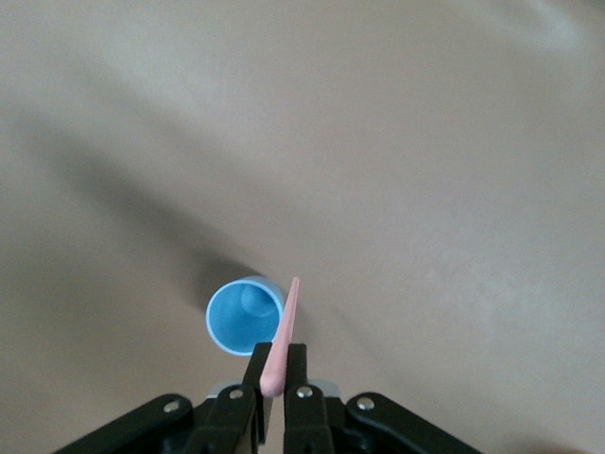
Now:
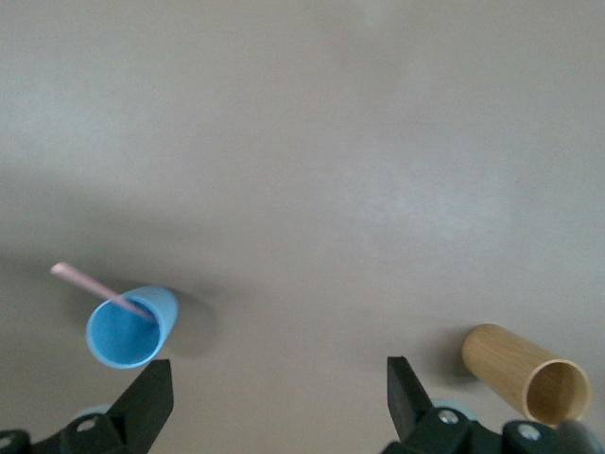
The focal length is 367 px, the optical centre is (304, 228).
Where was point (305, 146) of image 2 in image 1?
[462, 197]
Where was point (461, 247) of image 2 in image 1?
[587, 358]
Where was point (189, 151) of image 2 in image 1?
[347, 163]
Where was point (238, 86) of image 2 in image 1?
[418, 118]
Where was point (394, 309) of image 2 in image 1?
[491, 394]
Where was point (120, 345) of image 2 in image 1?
[227, 327]
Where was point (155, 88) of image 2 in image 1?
[338, 93]
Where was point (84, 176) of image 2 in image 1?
[241, 152]
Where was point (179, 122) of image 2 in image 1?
[348, 132]
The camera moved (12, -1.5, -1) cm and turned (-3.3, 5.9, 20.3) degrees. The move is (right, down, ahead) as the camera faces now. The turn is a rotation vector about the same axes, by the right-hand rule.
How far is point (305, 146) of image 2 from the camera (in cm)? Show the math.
In image 1: (462, 197)
Lens distortion: small
Without the rotation = (462, 197) rotated by (3.3, -5.9, -20.3) degrees = (398, 132)
Parallax in x = 398 - 305 = 93 px
Pixels from centre = 398 - 304 = 94 px
Depth = (focal length × move right - pixels from centre × move ahead) / parallax = (367 × 12 - 94 × (-1)) / 93 = (4404 - (-94)) / 93 = 4498 / 93 = 48.4 cm
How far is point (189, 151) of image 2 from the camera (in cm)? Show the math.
In image 1: (347, 163)
Lens distortion: small
Without the rotation = (347, 163) rotated by (3.3, -5.9, -20.3) degrees = (281, 137)
Parallax in x = 281 - 189 = 92 px
Pixels from centre = 281 - 304 = -23 px
Depth = (focal length × move right - pixels from centre × move ahead) / parallax = (367 × 12 - (-23) × (-1)) / 92 = (4404 - 23) / 92 = 4381 / 92 = 47.6 cm
